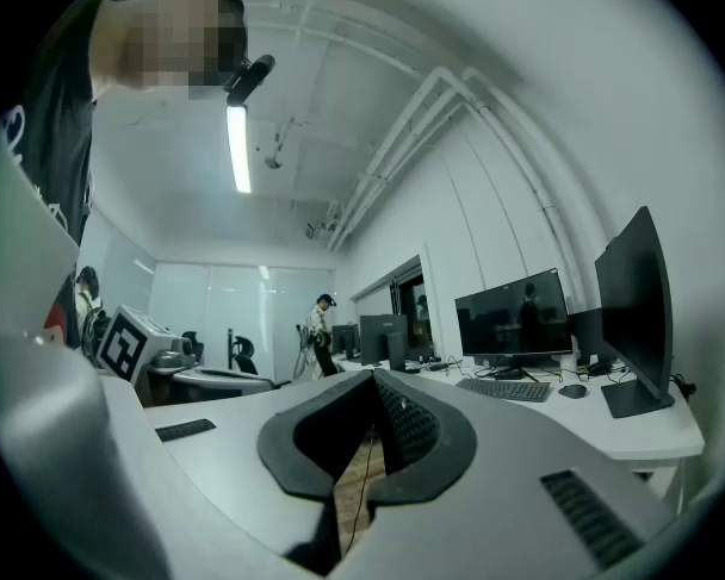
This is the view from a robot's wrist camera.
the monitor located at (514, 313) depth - 0.71 metres
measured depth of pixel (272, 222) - 3.54 metres
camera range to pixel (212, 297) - 2.88 metres
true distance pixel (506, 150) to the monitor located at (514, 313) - 1.03 metres
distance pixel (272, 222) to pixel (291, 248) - 0.74 metres
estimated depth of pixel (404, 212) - 2.01 metres
